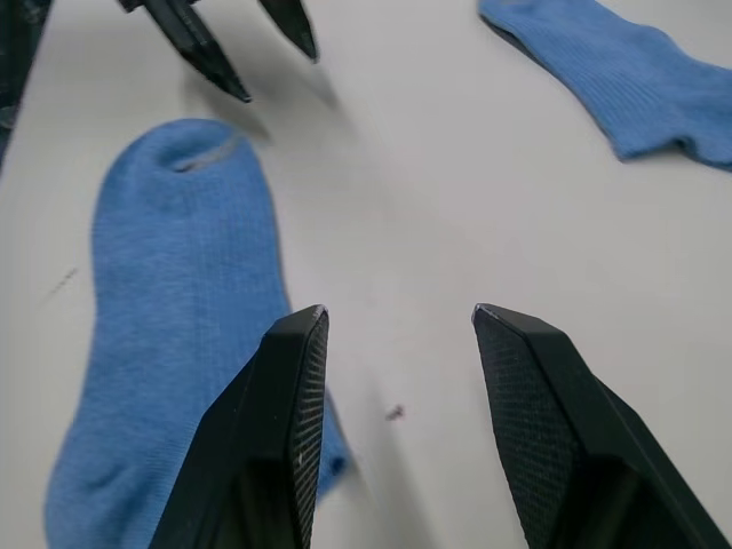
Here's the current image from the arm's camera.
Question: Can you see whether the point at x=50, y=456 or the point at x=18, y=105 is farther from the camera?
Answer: the point at x=18, y=105

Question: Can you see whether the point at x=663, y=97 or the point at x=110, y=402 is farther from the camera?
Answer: the point at x=663, y=97

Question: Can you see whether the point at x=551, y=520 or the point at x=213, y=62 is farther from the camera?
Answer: the point at x=213, y=62

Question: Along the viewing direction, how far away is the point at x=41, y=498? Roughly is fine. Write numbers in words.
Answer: fourteen centimetres

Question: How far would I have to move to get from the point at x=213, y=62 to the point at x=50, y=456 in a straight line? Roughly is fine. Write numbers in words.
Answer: seventeen centimetres

